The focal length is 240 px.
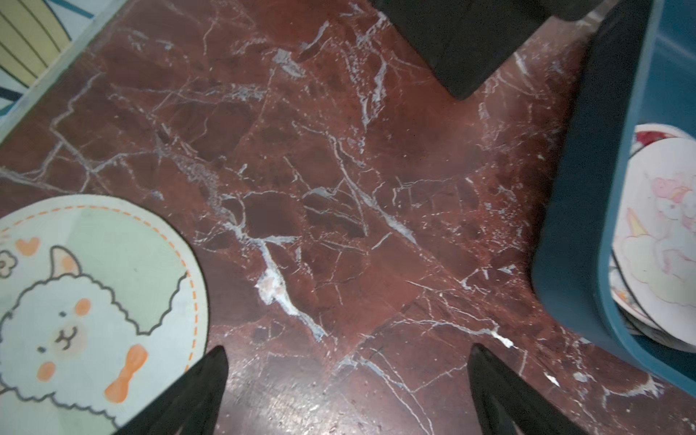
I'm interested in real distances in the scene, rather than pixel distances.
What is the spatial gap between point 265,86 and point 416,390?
0.878 feet

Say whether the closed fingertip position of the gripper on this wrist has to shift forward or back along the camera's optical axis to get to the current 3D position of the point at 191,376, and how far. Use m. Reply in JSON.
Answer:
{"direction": "back", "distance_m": 0.019}

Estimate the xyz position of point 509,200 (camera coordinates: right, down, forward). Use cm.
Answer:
(15.1, -1.4, 22.7)

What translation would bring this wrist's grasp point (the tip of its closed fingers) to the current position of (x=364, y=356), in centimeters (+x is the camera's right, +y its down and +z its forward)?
(1.3, 5.2, 9.6)

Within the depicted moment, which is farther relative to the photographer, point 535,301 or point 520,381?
point 535,301

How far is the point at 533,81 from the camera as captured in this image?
0.820 feet

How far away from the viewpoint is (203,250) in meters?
0.187

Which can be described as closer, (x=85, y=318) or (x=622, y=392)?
(x=85, y=318)

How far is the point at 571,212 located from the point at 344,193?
0.175 metres

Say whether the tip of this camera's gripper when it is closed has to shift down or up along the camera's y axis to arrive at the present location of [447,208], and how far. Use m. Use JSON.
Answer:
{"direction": "up", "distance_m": 0.056}

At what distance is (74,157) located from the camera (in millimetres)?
184

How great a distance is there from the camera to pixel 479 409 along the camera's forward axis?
0.087 m

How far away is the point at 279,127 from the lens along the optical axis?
0.686ft

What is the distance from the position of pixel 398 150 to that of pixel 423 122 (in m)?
0.037

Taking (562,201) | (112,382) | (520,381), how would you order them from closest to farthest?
(520,381), (112,382), (562,201)

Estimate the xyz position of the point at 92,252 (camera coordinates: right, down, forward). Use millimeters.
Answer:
(-184, 24, 175)

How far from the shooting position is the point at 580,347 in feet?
0.708

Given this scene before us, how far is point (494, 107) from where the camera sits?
0.240m

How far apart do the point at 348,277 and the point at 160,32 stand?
0.252 m

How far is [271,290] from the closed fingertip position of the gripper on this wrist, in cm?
11.1

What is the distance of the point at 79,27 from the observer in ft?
0.793

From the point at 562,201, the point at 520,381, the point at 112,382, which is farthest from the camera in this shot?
the point at 562,201

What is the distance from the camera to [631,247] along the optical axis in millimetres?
212

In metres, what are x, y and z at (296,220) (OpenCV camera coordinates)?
(-0.041, 0.004, 0.199)

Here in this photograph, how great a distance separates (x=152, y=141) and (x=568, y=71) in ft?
1.332

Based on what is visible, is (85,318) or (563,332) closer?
(85,318)

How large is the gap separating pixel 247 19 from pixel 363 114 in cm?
13.2
